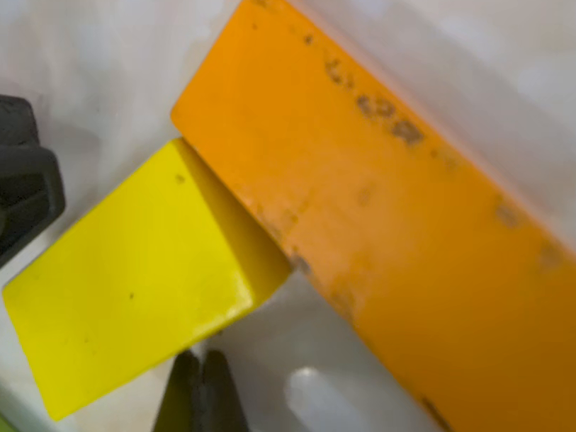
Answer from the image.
Please verify whether the lens is less than 0.12 m from the spot at pixel (552,113).
A. No
B. Yes
=> B.
Which is nearer in depth, the spot at pixel (285,286) or the spot at pixel (566,126)?
A. the spot at pixel (285,286)
B. the spot at pixel (566,126)
=> B.
Could you tell me how far apart the spot at pixel (566,126) and the spot at pixel (538,212) really are?
=> 0.012 m
